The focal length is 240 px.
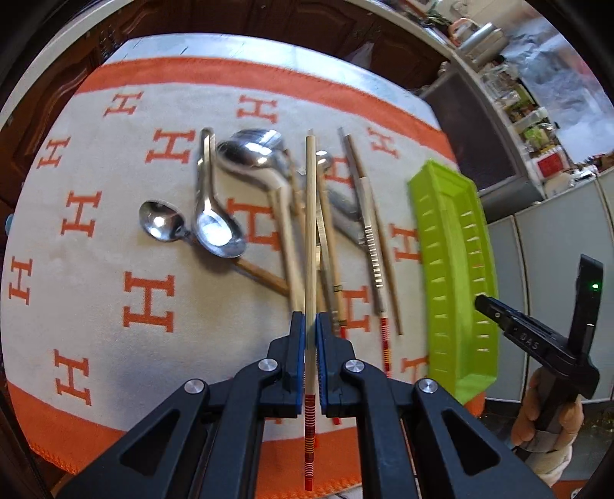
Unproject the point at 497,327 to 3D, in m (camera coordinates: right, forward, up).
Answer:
(0.256, 0.228, -0.090)

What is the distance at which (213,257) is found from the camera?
17.8 centimetres

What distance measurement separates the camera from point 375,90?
0.33 meters

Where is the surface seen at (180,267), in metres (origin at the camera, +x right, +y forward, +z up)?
(-0.097, 0.167, -0.006)

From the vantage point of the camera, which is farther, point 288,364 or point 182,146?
point 182,146

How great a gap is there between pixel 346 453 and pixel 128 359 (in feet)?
0.71

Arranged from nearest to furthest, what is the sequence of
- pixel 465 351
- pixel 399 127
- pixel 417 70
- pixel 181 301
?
1. pixel 181 301
2. pixel 465 351
3. pixel 399 127
4. pixel 417 70

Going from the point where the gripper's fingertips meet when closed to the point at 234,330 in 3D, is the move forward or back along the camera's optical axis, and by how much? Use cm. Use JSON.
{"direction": "forward", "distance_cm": 4.1}

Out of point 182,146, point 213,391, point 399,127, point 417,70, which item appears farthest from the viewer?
point 417,70

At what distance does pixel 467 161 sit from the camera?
0.61 meters

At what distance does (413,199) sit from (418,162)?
0.08 metres

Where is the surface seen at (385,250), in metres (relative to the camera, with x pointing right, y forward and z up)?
(0.082, 0.235, 0.009)

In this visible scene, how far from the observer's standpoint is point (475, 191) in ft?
0.91

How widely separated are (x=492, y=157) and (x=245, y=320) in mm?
801

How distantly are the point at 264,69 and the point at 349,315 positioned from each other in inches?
13.27

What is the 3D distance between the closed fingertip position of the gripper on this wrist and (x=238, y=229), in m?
0.09

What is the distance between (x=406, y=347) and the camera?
0.731 ft

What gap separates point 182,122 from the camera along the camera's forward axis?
19.3cm

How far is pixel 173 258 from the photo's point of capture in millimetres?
166

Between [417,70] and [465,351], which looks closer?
[465,351]

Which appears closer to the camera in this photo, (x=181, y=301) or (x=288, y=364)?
(x=288, y=364)

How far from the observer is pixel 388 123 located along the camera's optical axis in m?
0.30

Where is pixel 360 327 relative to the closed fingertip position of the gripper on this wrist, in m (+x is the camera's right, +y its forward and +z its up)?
(0.051, 0.078, -0.028)

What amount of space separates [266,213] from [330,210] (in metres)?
0.06

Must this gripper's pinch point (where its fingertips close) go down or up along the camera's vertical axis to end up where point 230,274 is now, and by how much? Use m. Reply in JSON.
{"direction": "up", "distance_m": 0.023}

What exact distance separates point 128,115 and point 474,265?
484mm

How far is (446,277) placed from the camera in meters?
0.22
